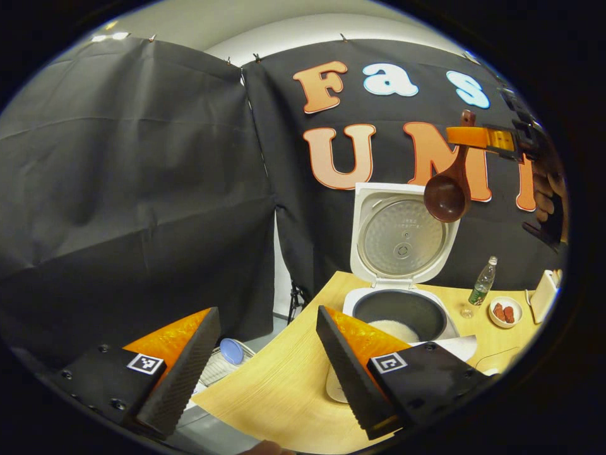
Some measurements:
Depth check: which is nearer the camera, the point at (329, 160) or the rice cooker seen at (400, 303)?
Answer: The rice cooker seen at (400, 303).
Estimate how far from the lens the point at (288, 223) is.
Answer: 110.8 cm.
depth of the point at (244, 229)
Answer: 85.6 cm.
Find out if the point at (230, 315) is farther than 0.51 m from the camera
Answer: Yes.
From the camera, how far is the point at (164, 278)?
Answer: 52.2 cm.
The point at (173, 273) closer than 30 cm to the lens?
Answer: No.
